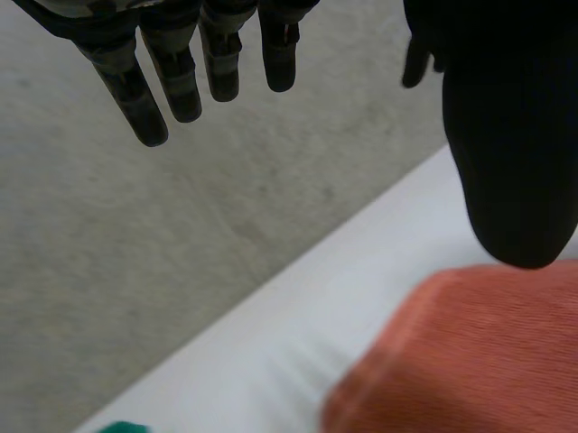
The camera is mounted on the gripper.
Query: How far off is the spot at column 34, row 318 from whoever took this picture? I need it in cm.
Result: About 53.7 centimetres.
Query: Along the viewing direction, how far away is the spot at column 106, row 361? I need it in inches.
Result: About 22.5 inches.
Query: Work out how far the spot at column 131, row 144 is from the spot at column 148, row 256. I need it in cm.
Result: About 19.0 centimetres.
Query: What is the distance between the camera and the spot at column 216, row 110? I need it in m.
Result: About 0.640 metres.
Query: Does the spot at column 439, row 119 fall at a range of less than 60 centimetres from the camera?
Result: Nope.
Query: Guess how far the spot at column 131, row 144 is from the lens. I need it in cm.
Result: About 58.8 centimetres.
